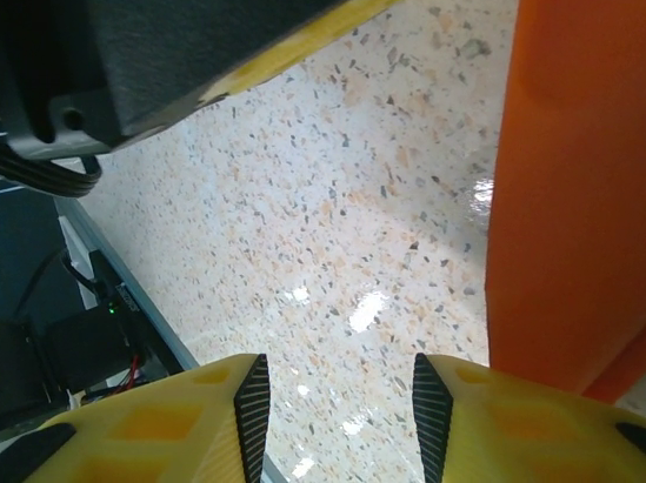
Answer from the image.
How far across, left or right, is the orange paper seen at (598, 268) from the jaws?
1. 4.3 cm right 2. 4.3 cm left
1
